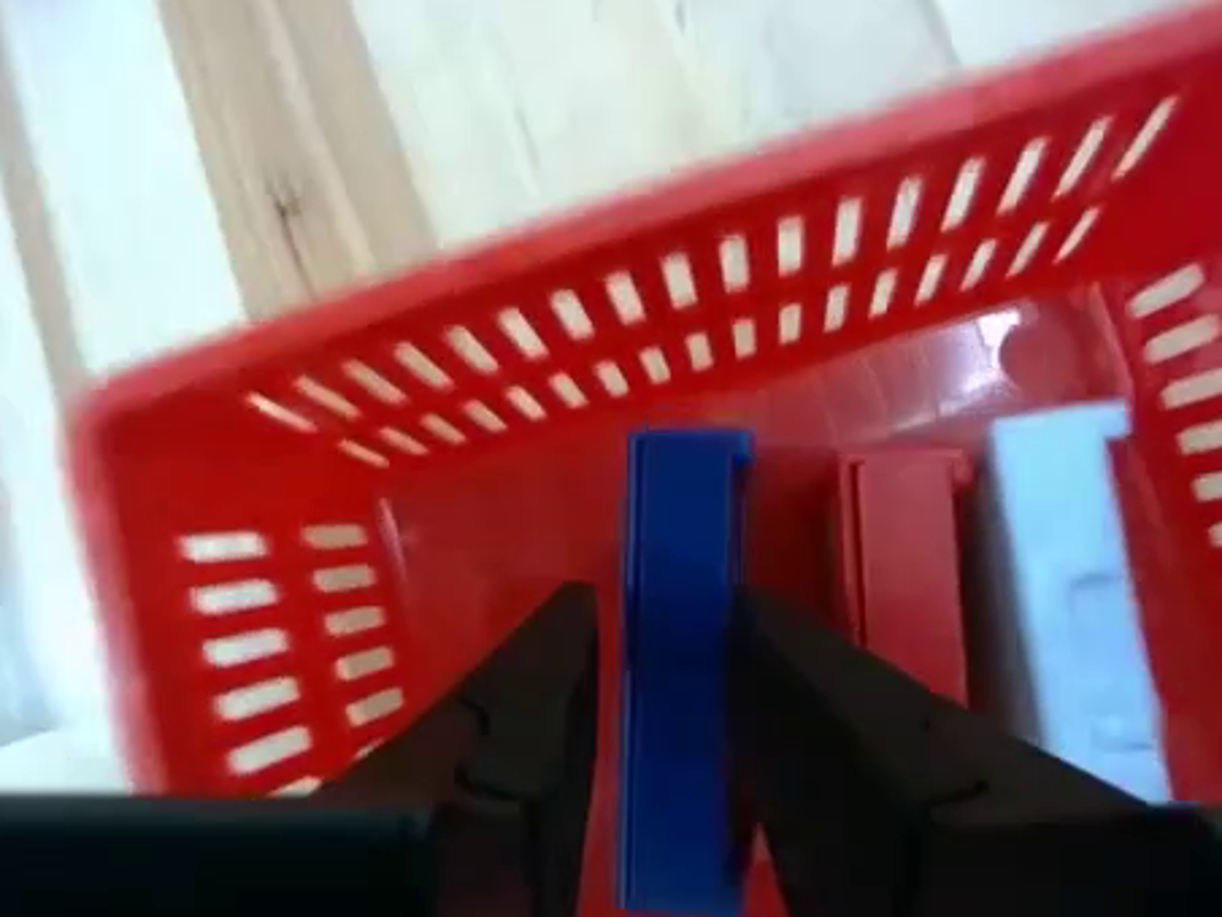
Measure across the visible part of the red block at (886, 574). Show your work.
True span: about 1.5 cm
Edges: (838, 574), (960, 576)
Span in pixels = sqrt((960 - 838)^2 + (576 - 574)^2) = 122 px
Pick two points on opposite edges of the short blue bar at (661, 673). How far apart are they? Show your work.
True span: about 1.2 cm
Edges: (623, 672), (725, 675)
Span in pixels = sqrt((725 - 623)^2 + (675 - 672)^2) = 102 px
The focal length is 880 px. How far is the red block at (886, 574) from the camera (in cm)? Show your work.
Distance from the camera = focal length * true span / span in pixels = 880 * 1.5 / 122 = 10.8 cm
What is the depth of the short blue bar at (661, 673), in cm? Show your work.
Distance from the camera = focal length * true span / span in pixels = 880 * 1.2 / 102 = 10.4 cm
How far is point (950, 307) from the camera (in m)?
0.139
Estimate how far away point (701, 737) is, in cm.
10.1
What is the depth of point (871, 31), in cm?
14.8
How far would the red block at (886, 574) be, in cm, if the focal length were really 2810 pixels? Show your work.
Distance from the camera = focal length * true span / span in pixels = 2810 * 1.5 / 122 = 34.5 cm
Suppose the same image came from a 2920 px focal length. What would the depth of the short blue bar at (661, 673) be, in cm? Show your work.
Distance from the camera = focal length * true span / span in pixels = 2920 * 1.2 / 102 = 34.4 cm
